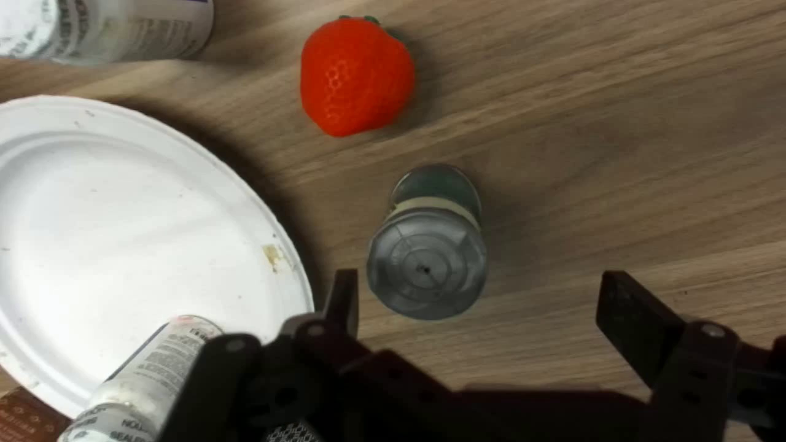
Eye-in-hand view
- Determine whether the grey lid at (427, 255) is narrower than 20 mm. (Y/N)
- N.
- How far away does the white plate at (145, 240) sit from the point where this was shot? (in millimetres)
- ~251 mm.
